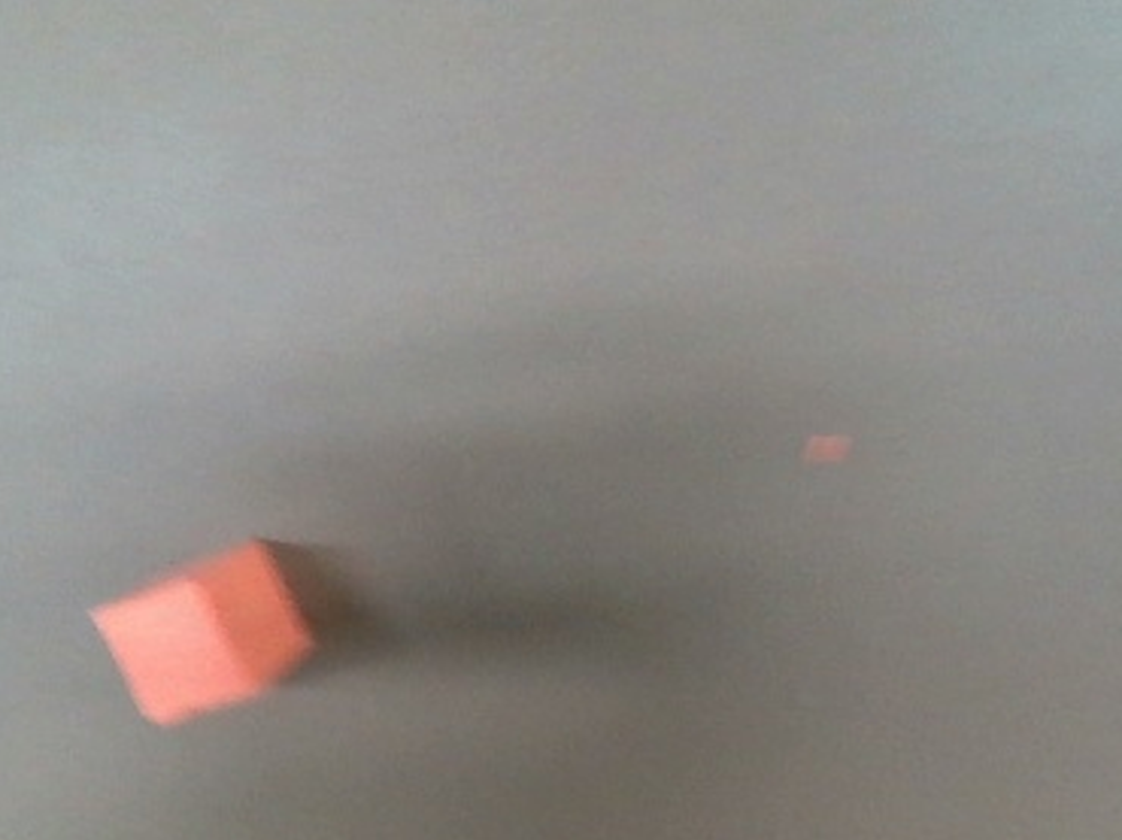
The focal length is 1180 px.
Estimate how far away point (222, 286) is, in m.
0.547
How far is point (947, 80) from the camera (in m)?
0.445
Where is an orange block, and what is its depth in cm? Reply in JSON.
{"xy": [216, 632], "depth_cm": 51.2}
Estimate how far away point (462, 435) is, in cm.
54.4
